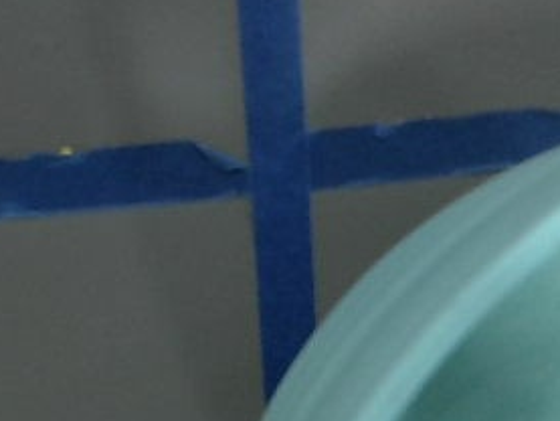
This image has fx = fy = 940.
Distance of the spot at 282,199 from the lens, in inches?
6.4 inches.
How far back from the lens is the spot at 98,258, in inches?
6.1 inches.
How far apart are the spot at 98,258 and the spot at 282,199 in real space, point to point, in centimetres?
3.3 centimetres.
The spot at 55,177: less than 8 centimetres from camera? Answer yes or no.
No.
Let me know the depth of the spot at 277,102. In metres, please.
0.161 metres.
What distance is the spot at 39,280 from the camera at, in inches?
6.0 inches.
